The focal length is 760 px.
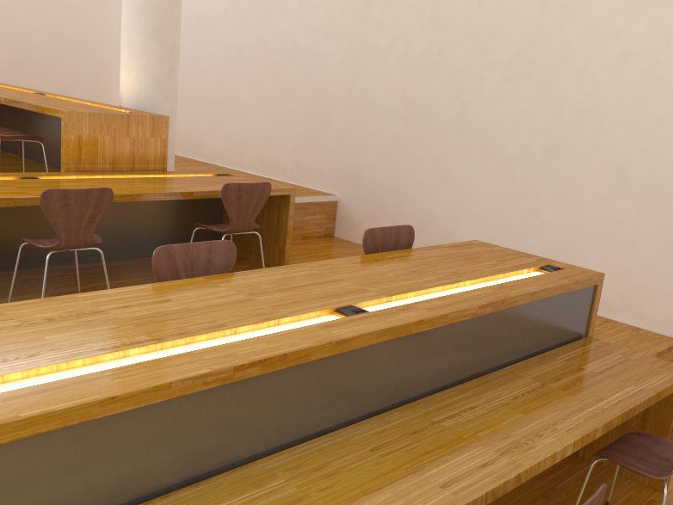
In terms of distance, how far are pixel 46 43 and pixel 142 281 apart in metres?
4.68

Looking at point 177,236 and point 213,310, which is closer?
point 213,310

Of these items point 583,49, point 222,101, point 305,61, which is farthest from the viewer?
point 222,101

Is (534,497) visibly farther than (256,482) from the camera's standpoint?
Yes

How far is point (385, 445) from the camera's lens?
7.68ft

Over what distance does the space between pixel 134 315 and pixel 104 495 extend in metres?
0.65

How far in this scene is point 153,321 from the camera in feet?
7.60

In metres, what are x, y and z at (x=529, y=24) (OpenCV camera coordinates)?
(1.36, -1.60, 5.37)

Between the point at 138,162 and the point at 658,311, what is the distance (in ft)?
11.9

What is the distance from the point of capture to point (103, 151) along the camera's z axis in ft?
16.8

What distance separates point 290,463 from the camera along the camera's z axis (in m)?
2.18

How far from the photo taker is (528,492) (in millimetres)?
3331

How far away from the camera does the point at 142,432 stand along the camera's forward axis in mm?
1880

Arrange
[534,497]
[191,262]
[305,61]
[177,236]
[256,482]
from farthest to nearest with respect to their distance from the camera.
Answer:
[305,61], [177,236], [534,497], [191,262], [256,482]

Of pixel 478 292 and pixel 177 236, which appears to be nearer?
pixel 478 292

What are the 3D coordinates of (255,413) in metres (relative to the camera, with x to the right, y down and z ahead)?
(-0.23, 0.45, 2.15)

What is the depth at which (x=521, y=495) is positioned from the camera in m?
3.30

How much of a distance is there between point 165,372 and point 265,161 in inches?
222

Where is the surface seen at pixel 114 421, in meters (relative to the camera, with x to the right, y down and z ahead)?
(-0.52, 0.40, 1.82)

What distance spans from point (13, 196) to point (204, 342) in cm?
222

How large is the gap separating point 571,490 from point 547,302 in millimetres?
878

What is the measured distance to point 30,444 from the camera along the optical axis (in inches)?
65.8

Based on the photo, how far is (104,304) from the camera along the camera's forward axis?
7.97 feet
